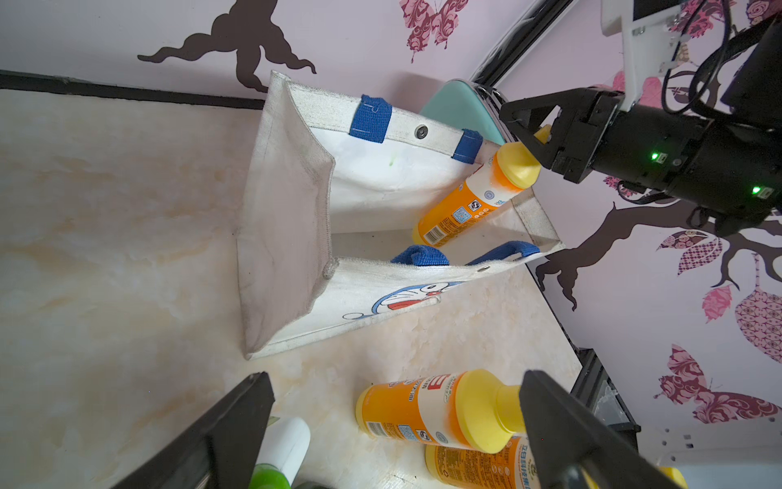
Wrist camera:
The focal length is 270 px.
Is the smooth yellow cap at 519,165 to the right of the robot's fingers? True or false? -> true
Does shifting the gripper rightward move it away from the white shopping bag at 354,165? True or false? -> true
